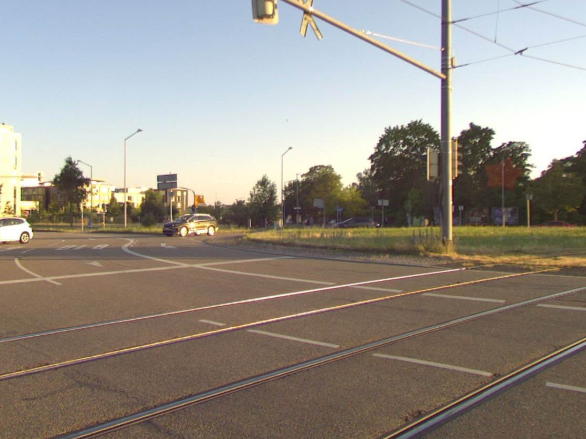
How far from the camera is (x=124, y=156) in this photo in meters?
53.1

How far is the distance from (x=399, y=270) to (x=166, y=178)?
32.1 m

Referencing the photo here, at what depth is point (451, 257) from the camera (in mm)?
16029

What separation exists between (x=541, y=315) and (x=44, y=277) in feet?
32.8

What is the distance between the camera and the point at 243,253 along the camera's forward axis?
62.6ft

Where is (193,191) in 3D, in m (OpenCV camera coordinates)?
(-12.98, -3.56, 67.44)

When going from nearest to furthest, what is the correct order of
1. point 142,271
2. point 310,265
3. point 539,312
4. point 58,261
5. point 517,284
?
point 539,312, point 517,284, point 142,271, point 310,265, point 58,261

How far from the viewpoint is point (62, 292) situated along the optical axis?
31.2 ft

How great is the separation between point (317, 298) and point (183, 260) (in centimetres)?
805

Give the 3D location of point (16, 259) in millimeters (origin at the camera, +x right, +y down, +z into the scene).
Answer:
(-9436, 1337, 16784)

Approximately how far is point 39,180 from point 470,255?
1700 inches

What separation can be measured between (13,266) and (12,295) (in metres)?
6.26

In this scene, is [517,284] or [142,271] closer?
[517,284]

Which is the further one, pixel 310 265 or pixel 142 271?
pixel 310 265

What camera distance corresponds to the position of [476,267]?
47.0 ft

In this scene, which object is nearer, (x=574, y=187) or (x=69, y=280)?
(x=69, y=280)

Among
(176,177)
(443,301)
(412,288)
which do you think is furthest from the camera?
(176,177)

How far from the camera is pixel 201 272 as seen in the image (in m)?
13.1

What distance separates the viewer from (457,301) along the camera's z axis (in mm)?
9110

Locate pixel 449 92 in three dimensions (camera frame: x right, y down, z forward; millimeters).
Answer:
(4631, -3753, 16949)

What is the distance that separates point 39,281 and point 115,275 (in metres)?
1.84

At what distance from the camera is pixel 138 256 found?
1783 cm

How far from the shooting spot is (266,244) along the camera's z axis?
22.6 meters
